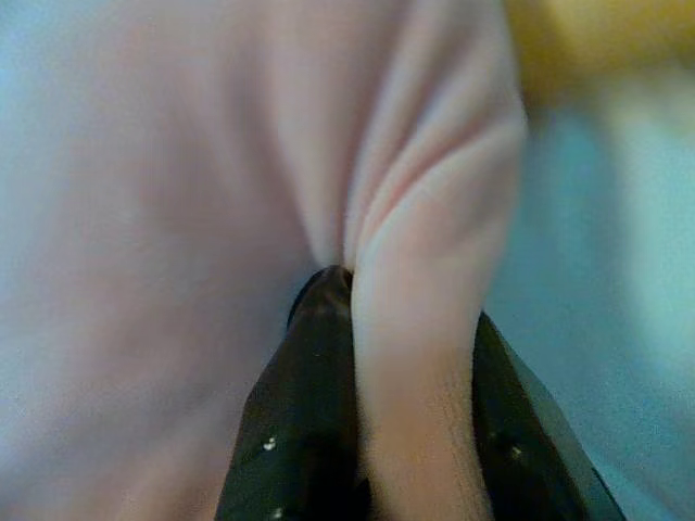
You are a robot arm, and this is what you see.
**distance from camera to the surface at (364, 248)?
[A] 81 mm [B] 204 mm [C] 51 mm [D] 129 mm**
A

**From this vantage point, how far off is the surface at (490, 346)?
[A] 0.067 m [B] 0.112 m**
A

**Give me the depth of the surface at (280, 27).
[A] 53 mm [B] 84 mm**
B

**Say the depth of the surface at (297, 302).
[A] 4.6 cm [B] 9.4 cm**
B

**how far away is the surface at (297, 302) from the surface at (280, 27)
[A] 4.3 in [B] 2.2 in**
B

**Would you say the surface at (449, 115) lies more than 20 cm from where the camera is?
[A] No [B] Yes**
A

